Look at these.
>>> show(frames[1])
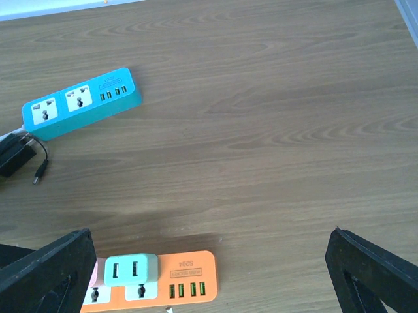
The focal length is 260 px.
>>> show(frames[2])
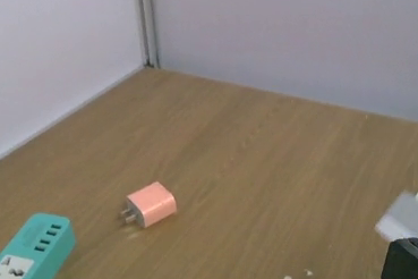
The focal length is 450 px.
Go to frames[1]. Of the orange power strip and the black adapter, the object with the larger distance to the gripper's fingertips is the black adapter.
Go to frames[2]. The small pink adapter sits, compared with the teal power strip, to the right in the photo.
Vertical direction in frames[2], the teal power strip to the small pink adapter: up.
